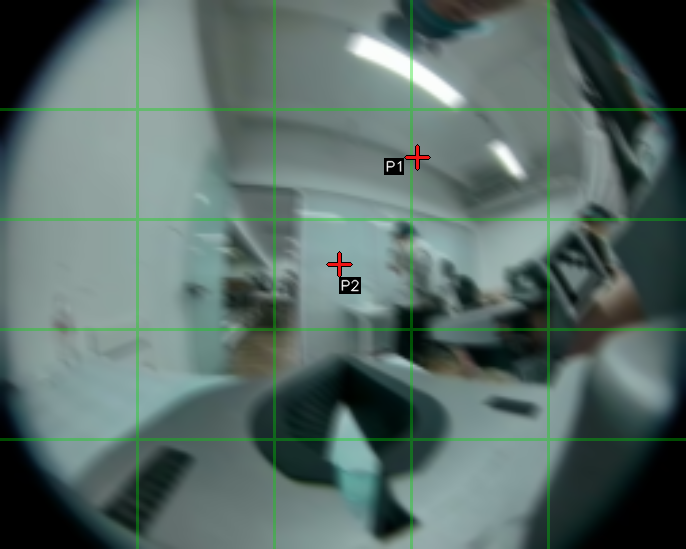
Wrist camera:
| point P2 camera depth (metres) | 2.1 |
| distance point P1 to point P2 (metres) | 2.6 |
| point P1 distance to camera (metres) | 2.5 |
